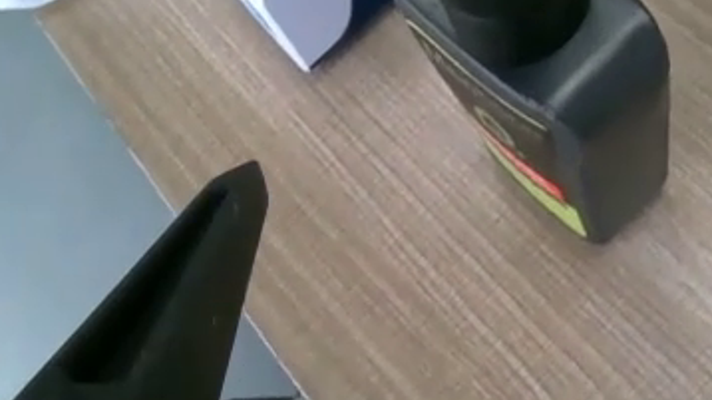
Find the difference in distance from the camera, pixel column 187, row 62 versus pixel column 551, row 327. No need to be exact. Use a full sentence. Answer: Depth-wise, pixel column 187, row 62 exceeds pixel column 551, row 327 by 115 mm.
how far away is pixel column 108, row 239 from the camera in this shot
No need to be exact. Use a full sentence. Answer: Pixel column 108, row 239 lies at roughly 1327 mm from the camera.
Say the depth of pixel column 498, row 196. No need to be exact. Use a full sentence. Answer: The photo places pixel column 498, row 196 at a depth of 240 mm.
